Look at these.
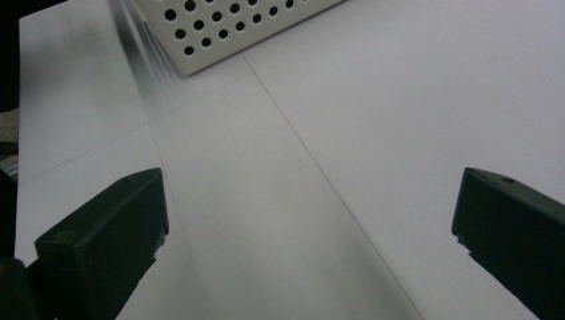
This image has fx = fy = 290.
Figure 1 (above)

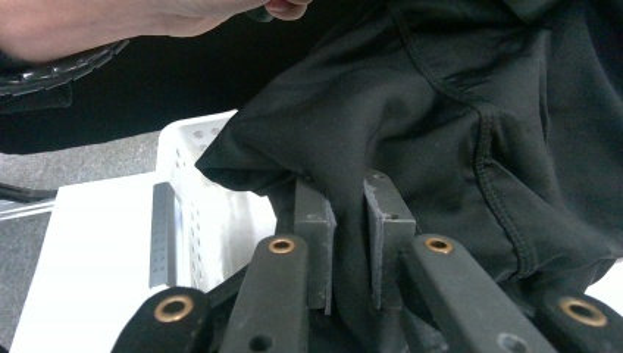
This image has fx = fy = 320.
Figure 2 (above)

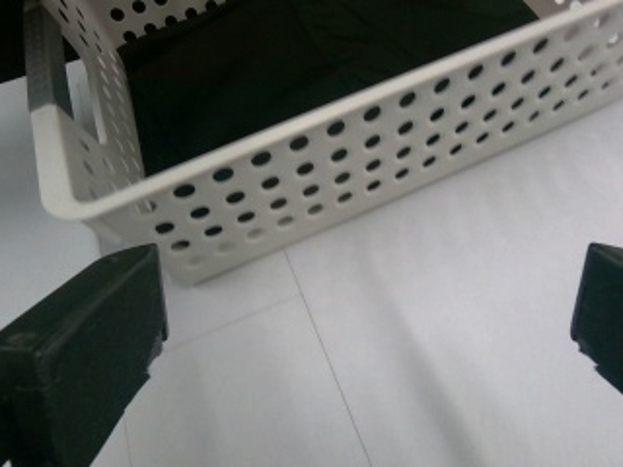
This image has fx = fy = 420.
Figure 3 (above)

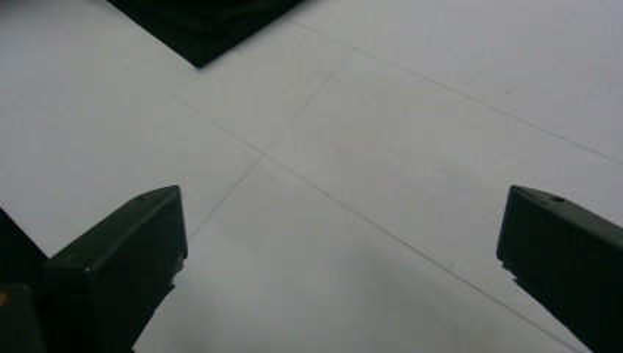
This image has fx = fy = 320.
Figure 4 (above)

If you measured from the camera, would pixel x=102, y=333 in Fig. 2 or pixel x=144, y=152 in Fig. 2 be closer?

Pixel x=102, y=333 in Fig. 2.

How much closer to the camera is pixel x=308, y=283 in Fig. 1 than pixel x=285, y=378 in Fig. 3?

1.4in.

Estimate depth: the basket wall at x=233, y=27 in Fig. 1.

9.0in.

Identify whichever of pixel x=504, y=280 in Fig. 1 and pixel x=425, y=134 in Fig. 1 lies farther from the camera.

Pixel x=425, y=134 in Fig. 1.

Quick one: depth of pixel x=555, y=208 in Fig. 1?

2.6in.

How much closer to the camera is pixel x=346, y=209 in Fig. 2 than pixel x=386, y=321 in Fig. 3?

4.0in.

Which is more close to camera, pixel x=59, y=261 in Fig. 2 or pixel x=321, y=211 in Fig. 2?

Pixel x=321, y=211 in Fig. 2.

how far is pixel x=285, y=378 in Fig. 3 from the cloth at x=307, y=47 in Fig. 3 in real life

8.0in.

